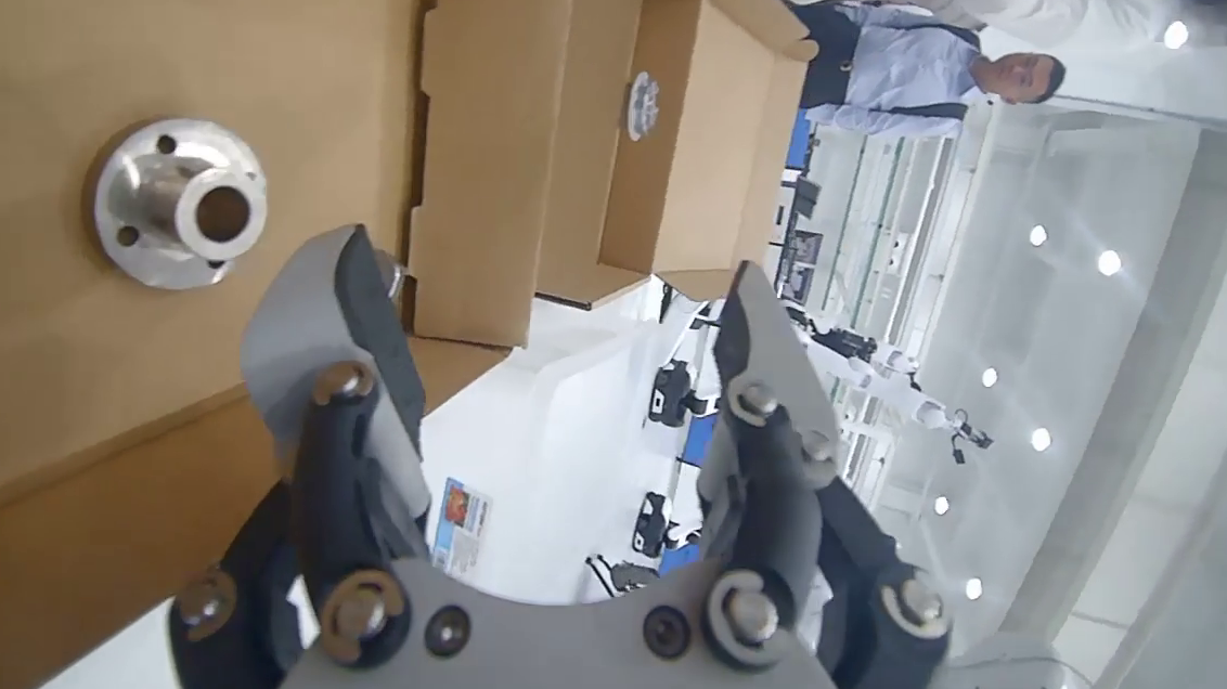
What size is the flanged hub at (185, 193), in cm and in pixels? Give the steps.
Physical size ≈ 5.7 cm
Edge pixels: (115, 267), (240, 137)
Size in the image = √((240 - 115)² + (267 - 137)²) = 180 px
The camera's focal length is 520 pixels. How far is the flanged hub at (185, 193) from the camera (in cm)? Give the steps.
Distance from the camera = focal length · physical size / size in the image = 520 · 5.7 / 180 = 16.5 cm
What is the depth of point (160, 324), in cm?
17.3
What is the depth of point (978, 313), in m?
4.37
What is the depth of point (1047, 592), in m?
4.15
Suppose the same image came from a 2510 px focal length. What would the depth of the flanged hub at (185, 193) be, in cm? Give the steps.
Distance from the camera = focal length · physical size / size in the image = 2510 · 5.7 / 180 = 79.5 cm
